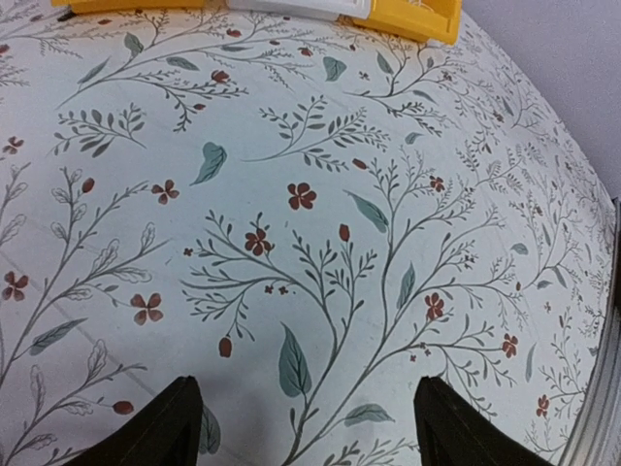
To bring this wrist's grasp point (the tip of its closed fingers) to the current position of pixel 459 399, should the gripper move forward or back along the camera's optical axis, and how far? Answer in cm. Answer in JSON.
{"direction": "back", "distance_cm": 1.8}

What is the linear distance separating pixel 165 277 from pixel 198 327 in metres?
0.025

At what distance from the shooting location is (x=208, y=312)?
0.131 meters

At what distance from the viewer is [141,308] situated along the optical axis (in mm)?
121

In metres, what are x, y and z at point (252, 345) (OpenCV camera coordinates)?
(-0.023, 0.049, 0.132)

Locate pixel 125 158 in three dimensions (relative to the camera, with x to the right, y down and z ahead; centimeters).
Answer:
(-8.9, -3.4, 14.3)

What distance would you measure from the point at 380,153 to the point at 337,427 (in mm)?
161

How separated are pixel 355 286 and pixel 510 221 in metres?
0.166

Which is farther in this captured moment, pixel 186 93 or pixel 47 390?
pixel 186 93

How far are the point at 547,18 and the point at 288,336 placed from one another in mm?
657

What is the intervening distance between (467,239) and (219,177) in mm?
162

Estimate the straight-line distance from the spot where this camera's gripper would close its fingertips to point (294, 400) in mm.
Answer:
40

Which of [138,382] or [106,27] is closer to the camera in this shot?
[138,382]

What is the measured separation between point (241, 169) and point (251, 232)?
0.114 ft

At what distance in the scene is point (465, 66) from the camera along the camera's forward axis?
33.8cm

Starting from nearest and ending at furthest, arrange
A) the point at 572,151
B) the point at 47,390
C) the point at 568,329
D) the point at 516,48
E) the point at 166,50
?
the point at 47,390, the point at 166,50, the point at 568,329, the point at 572,151, the point at 516,48

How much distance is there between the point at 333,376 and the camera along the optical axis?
0.138 meters

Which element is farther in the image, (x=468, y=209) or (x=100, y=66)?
(x=468, y=209)

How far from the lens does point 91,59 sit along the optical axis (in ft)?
0.516

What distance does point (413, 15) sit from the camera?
254 millimetres

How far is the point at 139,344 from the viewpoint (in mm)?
114

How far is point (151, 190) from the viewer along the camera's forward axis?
14.2 centimetres

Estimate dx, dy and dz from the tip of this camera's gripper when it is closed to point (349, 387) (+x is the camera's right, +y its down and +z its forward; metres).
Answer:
(0.019, 0.021, 0.044)

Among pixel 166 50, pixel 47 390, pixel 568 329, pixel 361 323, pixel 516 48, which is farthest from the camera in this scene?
pixel 516 48

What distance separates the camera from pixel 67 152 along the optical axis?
0.132 m

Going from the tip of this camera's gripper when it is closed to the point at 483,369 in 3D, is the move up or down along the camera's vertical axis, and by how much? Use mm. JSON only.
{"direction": "down", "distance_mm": 34}

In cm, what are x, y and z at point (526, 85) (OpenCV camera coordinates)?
(35.6, -23.2, 42.3)
